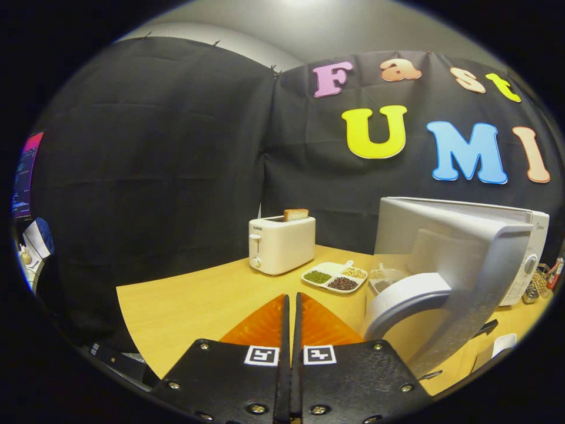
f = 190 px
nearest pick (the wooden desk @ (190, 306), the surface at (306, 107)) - The wooden desk @ (190, 306)
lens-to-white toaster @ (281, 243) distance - 0.517 metres
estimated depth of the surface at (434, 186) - 0.584 metres
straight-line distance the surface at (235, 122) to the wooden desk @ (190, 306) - 0.977 metres
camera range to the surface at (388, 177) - 0.711 metres
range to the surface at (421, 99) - 0.567 metres
